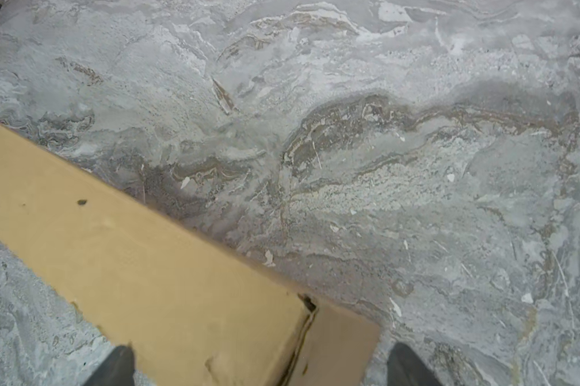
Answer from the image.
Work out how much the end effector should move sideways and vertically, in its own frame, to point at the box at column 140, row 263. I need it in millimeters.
50 mm to the left / 33 mm down
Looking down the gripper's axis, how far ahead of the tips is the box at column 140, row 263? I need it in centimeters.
7.0 cm
